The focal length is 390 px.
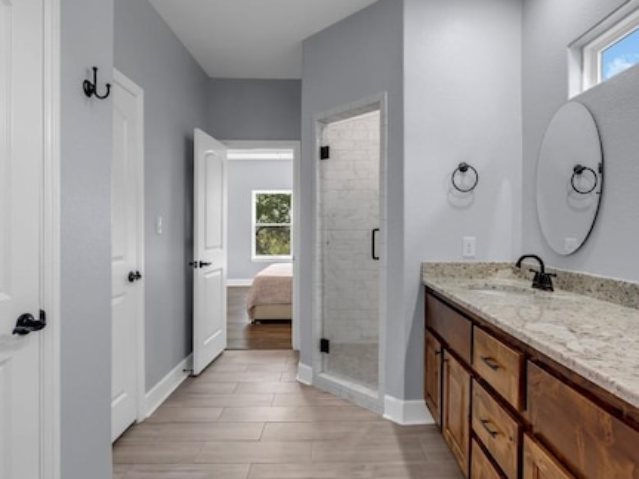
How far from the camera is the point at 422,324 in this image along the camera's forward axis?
2469 mm

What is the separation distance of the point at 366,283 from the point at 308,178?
1156 mm

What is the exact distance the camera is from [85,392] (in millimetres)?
1566

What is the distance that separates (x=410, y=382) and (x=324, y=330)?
32.7 inches

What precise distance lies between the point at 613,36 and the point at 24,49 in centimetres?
236

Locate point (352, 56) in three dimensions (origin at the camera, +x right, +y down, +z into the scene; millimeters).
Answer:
(243, -1296, 2727)

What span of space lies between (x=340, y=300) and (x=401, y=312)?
112 cm

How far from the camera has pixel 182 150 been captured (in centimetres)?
324

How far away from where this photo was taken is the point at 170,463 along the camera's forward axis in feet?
6.91

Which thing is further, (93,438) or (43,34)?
(93,438)

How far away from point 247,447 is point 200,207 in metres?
1.88

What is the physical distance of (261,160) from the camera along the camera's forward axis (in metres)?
8.07

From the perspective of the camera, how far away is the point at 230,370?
3420 millimetres

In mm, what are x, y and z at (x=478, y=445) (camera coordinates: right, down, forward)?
(640, 822, 1569)

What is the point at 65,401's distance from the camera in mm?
1457

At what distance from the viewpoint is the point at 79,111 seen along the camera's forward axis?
1487mm

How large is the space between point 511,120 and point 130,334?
272cm

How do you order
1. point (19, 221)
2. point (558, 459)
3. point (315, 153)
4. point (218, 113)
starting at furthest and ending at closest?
point (218, 113)
point (315, 153)
point (19, 221)
point (558, 459)

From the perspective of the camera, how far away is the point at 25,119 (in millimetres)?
1252

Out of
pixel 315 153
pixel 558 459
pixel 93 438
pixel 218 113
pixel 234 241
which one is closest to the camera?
pixel 558 459

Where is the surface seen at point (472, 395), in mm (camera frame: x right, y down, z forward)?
(645, 650, 1636)

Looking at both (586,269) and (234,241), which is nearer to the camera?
(586,269)

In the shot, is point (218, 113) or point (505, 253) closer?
point (505, 253)
